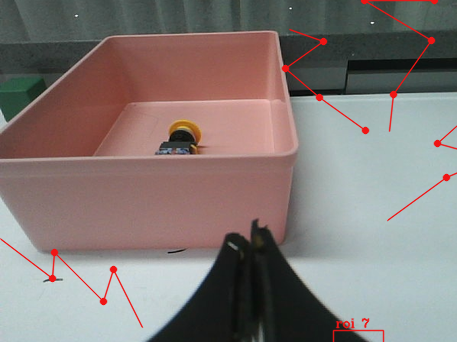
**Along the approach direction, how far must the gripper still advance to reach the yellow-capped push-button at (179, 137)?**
308 millimetres along the approach axis.

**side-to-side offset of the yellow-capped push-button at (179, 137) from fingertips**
Just about 76 millimetres left.

